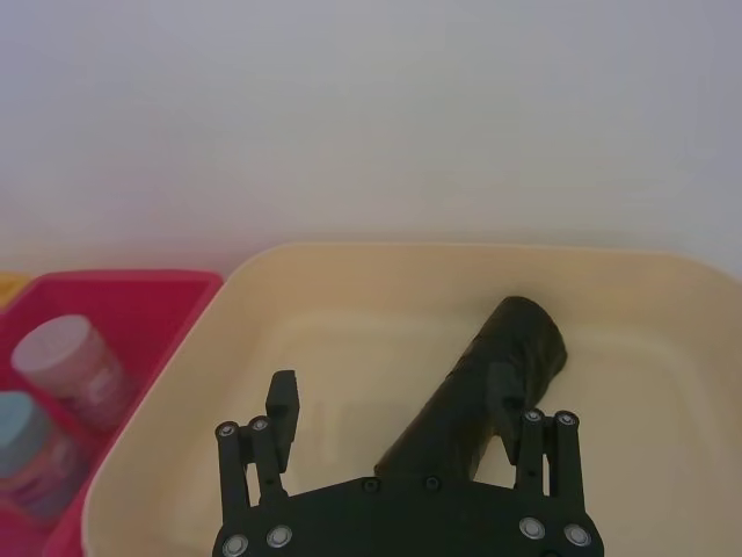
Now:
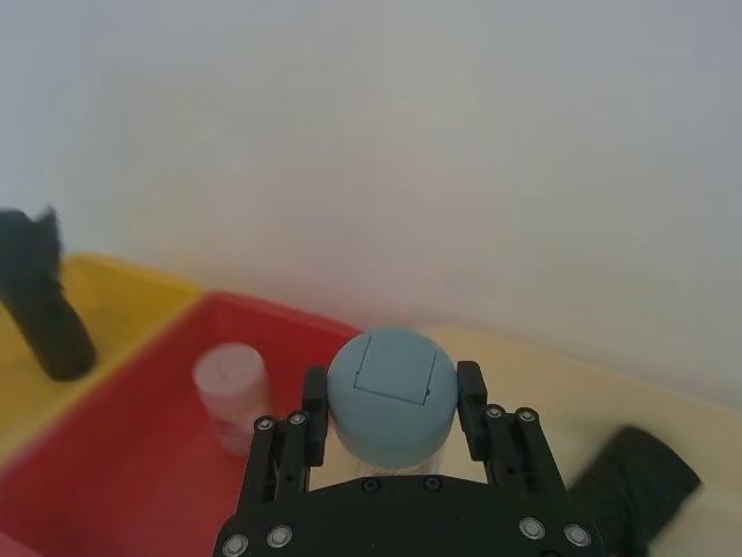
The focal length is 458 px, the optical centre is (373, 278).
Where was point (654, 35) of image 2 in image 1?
out of view
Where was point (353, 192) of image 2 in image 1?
[117, 127]
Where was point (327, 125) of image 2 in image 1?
[53, 55]
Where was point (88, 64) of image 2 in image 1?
out of view
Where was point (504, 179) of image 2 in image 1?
[246, 64]
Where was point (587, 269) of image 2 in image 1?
[360, 139]
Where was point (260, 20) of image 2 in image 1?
out of view
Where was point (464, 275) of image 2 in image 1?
[259, 184]
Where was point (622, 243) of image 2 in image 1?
[377, 100]
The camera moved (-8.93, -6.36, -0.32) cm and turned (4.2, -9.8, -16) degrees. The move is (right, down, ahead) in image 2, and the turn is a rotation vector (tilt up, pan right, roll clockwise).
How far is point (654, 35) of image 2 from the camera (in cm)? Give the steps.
Match in image 1: out of view, so can't triangulate
Estimated depth ≈ 25.1 cm
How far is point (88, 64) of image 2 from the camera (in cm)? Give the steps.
Match in image 1: out of view, so can't triangulate
Estimated depth ≈ 46.8 cm
